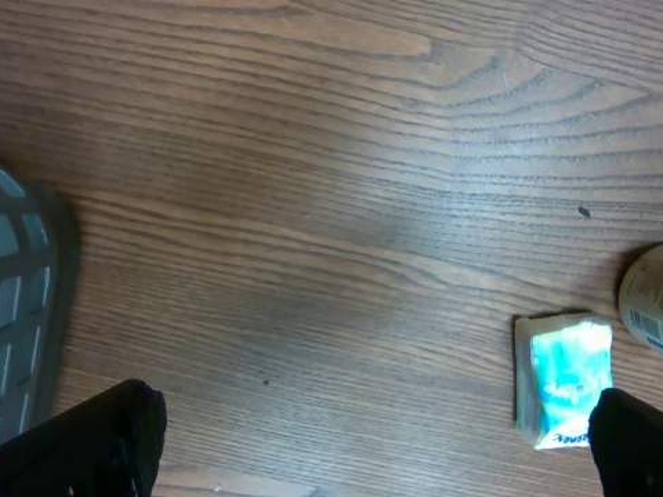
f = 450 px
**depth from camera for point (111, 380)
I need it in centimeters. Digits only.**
29.0

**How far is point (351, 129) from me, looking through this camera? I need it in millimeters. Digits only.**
257

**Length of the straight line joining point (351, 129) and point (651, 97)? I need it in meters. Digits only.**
0.176

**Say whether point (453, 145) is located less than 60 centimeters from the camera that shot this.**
Yes.

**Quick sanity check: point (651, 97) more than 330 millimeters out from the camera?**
No.

